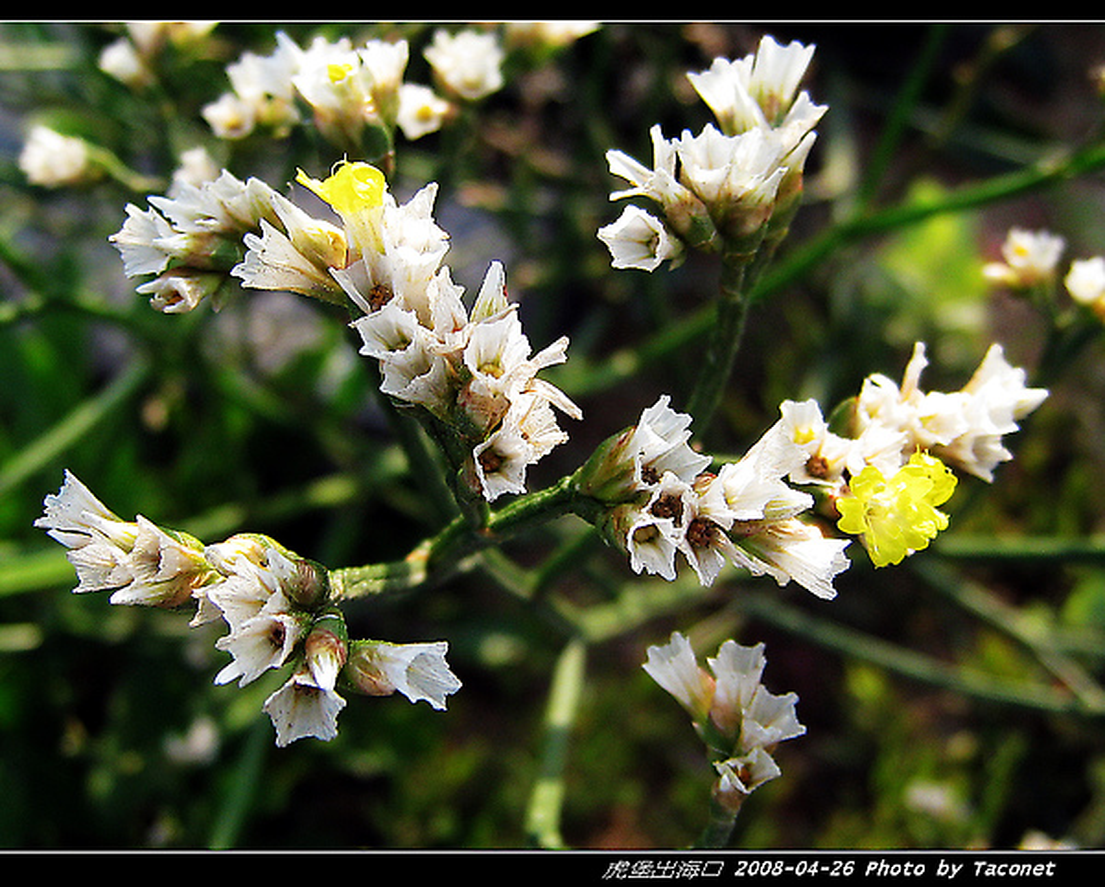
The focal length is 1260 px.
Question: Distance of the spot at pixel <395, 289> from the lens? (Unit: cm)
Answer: Depth: 6.4 cm.

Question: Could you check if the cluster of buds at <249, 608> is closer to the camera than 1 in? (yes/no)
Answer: no

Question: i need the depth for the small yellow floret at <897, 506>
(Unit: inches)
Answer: Approximately 2.6 in.

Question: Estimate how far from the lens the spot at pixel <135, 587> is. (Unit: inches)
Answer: Roughly 2.5 in.

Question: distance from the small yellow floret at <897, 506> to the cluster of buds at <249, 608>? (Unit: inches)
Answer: My estimate is 1.3 in.

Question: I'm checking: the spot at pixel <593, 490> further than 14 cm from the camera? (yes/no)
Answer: no

